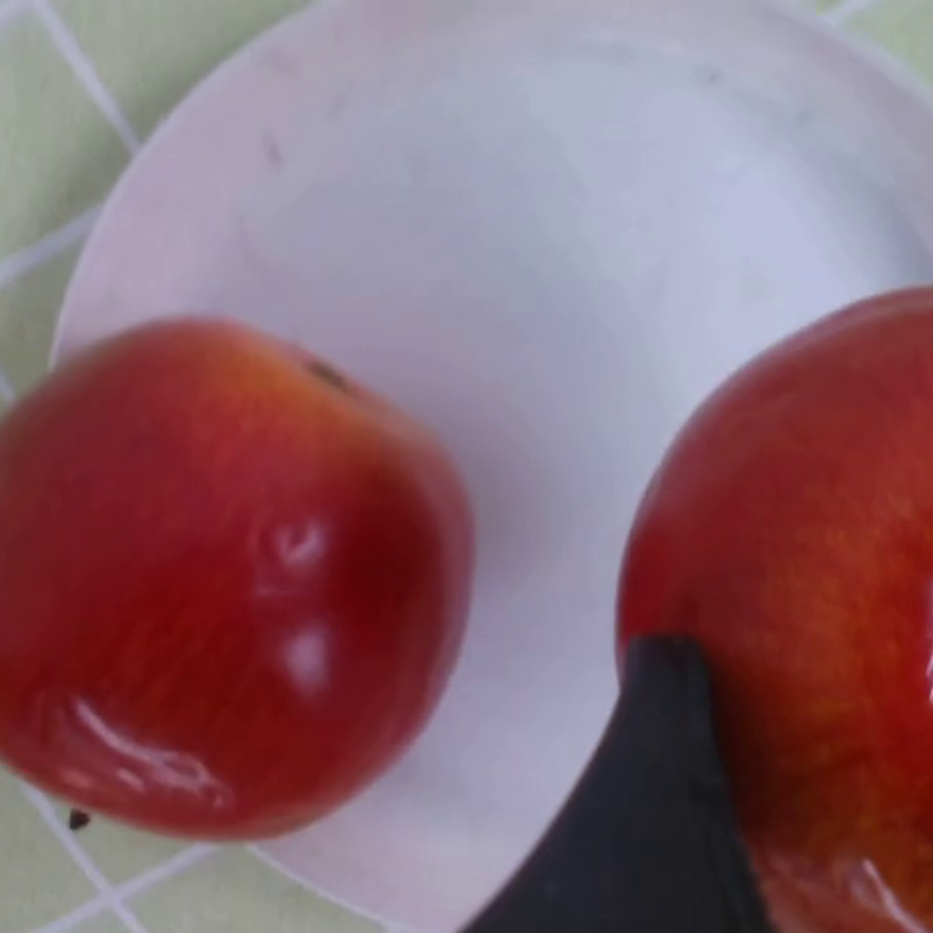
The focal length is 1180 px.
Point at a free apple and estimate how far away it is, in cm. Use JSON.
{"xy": [201, 574], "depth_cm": 15.7}
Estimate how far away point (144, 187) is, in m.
0.210
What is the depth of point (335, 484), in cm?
16.7
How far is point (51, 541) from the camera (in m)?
0.158
